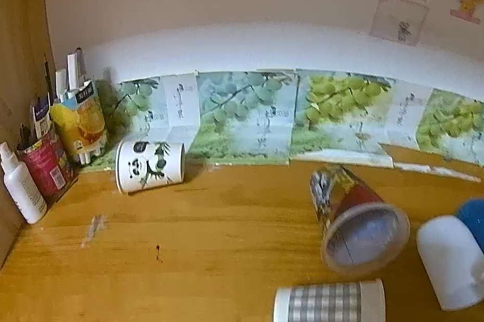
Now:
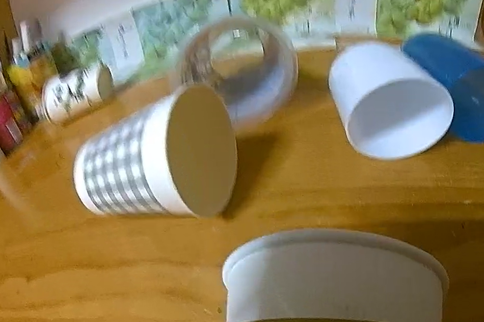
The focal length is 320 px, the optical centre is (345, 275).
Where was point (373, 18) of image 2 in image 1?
[415, 128]
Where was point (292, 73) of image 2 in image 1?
[402, 242]
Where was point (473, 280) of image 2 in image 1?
out of view
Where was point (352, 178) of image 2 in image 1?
out of view
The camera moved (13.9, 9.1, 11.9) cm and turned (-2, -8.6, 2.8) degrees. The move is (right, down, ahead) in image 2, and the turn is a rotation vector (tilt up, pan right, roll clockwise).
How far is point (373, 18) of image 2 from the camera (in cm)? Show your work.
Match in image 1: (415, 128)
Lens distortion: too large to triangulate
Depth ≈ 34.5 cm
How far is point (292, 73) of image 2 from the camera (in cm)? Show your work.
Match in image 1: (402, 242)
Lens distortion: too large to triangulate
Depth ≈ 18.6 cm
